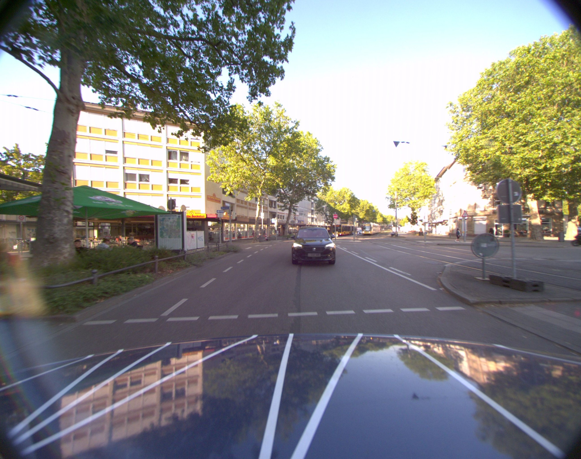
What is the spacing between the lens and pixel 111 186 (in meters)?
22.0

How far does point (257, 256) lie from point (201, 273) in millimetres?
5061

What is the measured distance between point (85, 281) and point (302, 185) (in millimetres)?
41703

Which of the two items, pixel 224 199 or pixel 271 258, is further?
pixel 224 199

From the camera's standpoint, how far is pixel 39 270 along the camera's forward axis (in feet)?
16.4

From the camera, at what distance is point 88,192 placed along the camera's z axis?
776 centimetres

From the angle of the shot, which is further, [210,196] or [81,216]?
[210,196]

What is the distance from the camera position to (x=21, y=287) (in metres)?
4.01

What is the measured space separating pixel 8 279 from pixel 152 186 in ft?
75.0

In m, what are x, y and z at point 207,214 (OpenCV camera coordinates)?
(-9.80, -2.00, 23.62)

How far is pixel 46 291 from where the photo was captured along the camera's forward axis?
4.13 m

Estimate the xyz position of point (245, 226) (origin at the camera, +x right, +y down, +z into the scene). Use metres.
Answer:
(-8.54, -0.89, 37.56)

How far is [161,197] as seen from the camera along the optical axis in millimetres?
23717

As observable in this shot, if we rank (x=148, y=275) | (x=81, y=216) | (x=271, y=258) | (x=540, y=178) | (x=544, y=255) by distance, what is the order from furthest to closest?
(x=540, y=178) > (x=544, y=255) > (x=271, y=258) > (x=81, y=216) > (x=148, y=275)

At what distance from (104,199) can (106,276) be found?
171 inches

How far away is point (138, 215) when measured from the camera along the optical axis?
31.0 feet

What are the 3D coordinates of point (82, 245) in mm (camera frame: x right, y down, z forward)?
(-7911, 529, 7725)

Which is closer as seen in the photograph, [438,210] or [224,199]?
[224,199]

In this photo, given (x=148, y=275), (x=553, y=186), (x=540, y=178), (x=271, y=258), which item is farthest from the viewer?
(x=553, y=186)

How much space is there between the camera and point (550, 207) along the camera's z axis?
32.6 m

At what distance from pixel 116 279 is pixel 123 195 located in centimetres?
2248

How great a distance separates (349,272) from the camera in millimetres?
7690

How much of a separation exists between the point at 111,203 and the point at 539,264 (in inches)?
720
